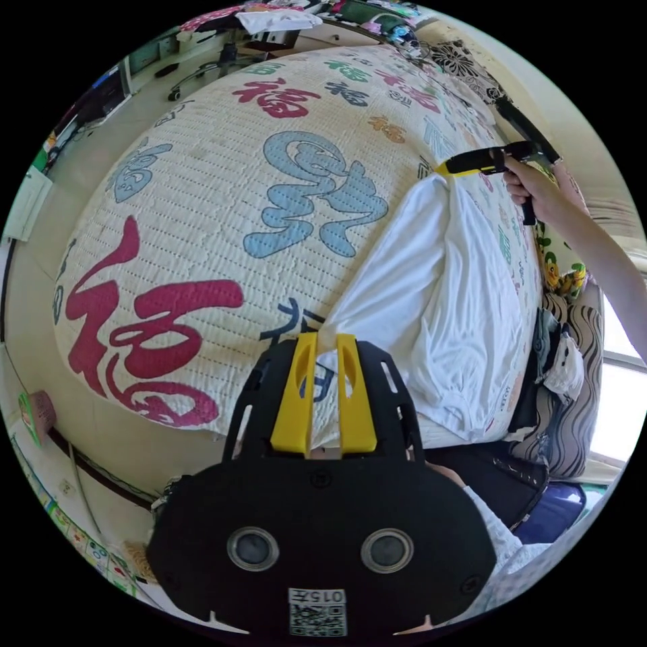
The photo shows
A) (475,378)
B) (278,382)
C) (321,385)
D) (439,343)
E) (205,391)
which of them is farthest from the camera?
(475,378)

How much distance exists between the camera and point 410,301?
19.6cm

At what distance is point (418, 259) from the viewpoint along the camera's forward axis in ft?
0.636

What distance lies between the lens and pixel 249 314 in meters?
0.136

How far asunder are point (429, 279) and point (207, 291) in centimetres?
22.9

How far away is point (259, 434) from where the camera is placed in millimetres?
62

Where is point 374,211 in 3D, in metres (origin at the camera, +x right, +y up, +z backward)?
(0.051, 0.127, -0.174)

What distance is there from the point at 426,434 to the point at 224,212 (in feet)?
1.233

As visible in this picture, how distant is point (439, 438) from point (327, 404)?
0.849ft

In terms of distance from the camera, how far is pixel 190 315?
115 mm

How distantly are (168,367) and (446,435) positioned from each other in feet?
1.351

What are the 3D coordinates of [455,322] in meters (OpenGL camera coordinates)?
(0.186, 0.012, -0.236)

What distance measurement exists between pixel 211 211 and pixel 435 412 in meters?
0.345

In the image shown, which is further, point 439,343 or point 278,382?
point 439,343

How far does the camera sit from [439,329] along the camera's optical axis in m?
0.215

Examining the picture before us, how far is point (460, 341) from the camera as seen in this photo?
0.807ft

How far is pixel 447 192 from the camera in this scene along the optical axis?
21.3 centimetres

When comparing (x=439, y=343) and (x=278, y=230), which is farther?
(x=439, y=343)

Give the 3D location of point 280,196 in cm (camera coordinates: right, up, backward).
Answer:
(-4.1, 11.8, -13.9)

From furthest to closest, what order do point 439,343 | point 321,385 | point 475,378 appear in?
point 475,378 → point 439,343 → point 321,385

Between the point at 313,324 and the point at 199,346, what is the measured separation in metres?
0.090

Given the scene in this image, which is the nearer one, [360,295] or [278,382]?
[278,382]

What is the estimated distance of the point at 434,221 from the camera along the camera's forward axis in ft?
0.664
